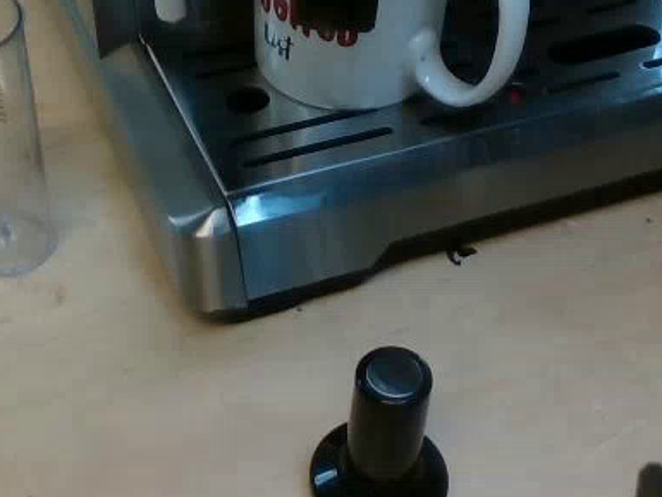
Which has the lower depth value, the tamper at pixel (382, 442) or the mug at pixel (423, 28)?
the tamper
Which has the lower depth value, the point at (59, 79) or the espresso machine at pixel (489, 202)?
the espresso machine at pixel (489, 202)
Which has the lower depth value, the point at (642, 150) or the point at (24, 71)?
the point at (24, 71)
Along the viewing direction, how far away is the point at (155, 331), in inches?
~16.6 in
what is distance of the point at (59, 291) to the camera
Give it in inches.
~17.1 in
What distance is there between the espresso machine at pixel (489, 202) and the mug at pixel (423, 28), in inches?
~3.0 in
